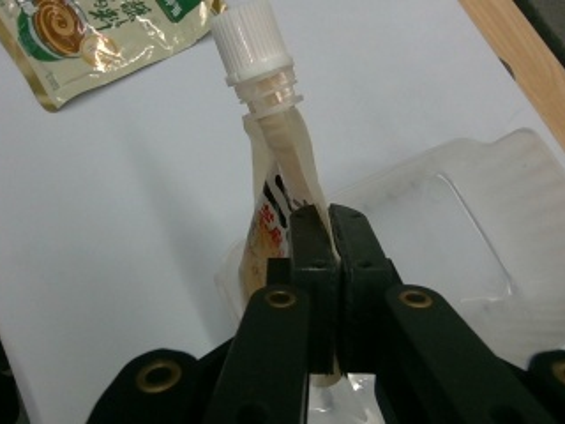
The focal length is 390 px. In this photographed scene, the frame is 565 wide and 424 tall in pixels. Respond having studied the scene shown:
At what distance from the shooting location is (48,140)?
1.010 ft

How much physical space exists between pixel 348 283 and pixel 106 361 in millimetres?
251

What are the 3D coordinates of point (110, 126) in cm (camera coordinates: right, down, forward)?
(-14.1, -7.0, 31.7)

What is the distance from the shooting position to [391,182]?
0.331m

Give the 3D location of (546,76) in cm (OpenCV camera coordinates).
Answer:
(28.9, -14.8, 41.0)

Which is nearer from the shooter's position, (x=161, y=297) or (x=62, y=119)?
(x=161, y=297)

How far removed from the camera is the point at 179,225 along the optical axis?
30.1 cm

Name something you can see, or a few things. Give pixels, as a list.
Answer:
- clear tray [489, 230]
- spouted pouch [285, 177]

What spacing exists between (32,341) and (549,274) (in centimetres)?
38.3

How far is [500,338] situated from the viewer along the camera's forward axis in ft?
0.983

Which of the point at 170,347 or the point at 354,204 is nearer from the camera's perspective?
the point at 170,347

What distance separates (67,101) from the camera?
0.318m

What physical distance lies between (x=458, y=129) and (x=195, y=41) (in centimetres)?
25.4

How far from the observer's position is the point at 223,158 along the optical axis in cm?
32.0

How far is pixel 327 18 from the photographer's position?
14.66 inches

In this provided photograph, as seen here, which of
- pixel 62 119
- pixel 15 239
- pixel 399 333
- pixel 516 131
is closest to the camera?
pixel 399 333

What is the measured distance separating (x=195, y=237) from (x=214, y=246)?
17mm

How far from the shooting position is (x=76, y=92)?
0.314 meters
